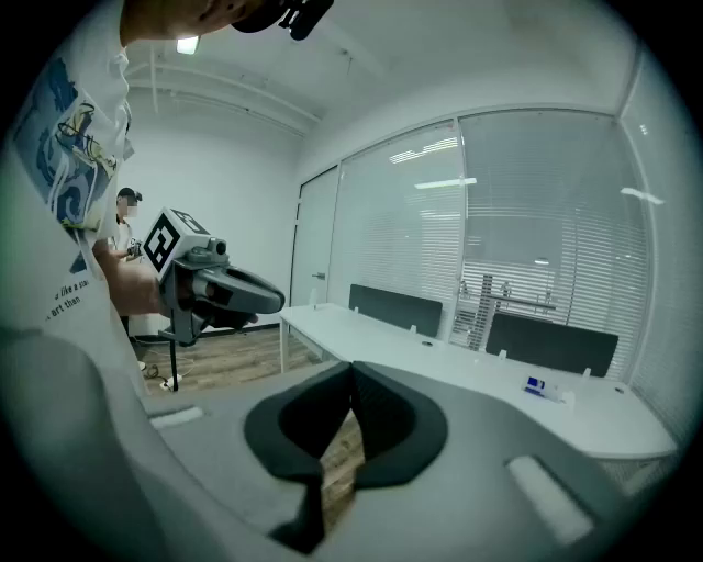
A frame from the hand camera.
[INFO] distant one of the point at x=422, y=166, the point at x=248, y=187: The point at x=248, y=187
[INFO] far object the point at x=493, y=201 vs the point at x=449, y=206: The point at x=449, y=206
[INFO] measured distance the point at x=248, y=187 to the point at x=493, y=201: 285 centimetres
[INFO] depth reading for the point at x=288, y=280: 255 centimetres
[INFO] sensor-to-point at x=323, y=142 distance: 205 centimetres
